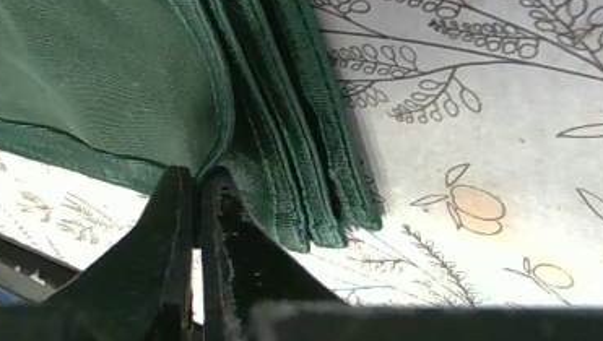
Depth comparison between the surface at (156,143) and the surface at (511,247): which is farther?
The surface at (156,143).
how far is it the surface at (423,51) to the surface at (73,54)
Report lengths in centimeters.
7.8 cm.
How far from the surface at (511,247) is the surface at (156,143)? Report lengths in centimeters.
7.8 cm.
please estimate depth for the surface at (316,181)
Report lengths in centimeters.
14.1 cm.
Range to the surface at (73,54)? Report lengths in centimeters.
14.6 cm.
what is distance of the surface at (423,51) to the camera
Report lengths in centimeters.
10.7 cm.
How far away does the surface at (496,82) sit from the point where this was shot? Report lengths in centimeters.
10.6 cm.
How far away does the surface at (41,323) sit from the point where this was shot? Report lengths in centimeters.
3.3 cm.
